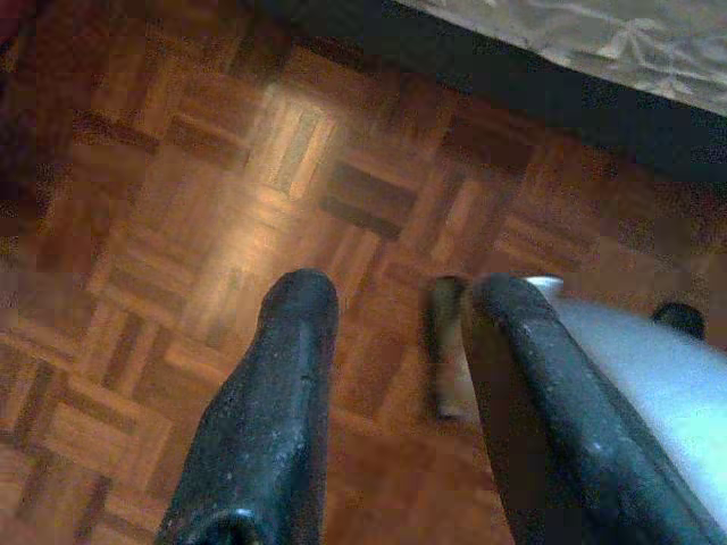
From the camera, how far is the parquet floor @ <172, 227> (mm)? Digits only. 690
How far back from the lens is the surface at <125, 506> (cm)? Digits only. 71.1
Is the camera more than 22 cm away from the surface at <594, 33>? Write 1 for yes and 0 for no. 1
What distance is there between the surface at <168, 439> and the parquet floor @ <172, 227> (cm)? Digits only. 32.1
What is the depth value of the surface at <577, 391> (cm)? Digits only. 6.2
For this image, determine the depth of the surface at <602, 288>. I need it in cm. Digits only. 64.3
